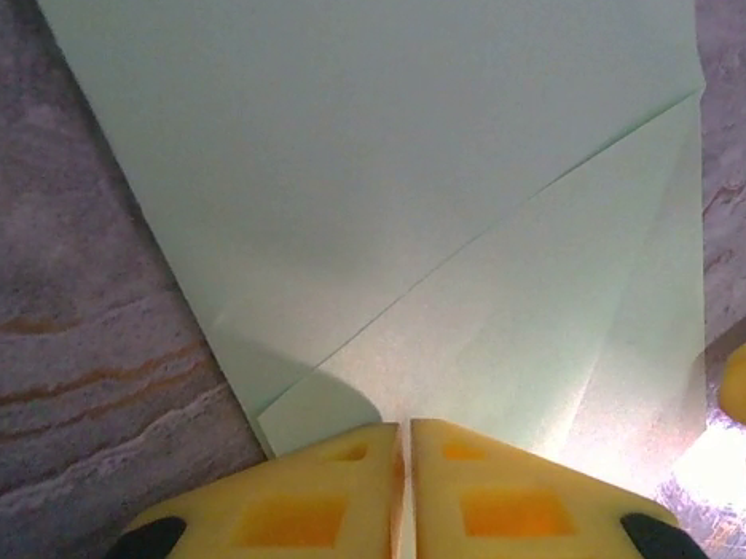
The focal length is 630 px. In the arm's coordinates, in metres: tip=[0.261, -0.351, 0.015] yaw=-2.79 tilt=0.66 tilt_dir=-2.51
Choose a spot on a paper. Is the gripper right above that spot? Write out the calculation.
Paper: pixel (399, 123)
Where the gripper would land: (396, 451)
Gap right in the picture ≈ -0.001 m
Gap up in the picture ≈ 0.049 m
Picture right, in the arm's axes = (cos(yaw), sin(yaw)) = (cos(-2.79), sin(-2.79)) = (-0.939, -0.344)
Picture up, in the arm's axes = (-sin(yaw), cos(yaw)) = (0.344, -0.939)
Move = gap right * picture right + gap up * picture up = -0.001 * (-0.939, -0.344) + 0.049 * (0.344, -0.939) = (0.018, -0.046) m
Target = tip + move = (0.261, -0.351) + (0.018, -0.046) = (0.279, -0.397) m
Length of the move = sqrt(0.018^2 + (-0.046)^2) = 0.049 m
Lined up (within 0.02 m)? 0.049 >= 0.02, so no
